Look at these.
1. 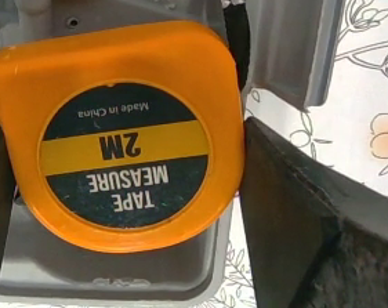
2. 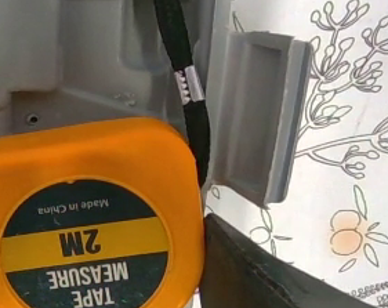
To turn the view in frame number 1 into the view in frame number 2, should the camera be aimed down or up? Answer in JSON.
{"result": "up"}
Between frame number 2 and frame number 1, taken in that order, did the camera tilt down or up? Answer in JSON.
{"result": "down"}
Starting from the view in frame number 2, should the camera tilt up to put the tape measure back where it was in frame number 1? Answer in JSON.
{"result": "no"}
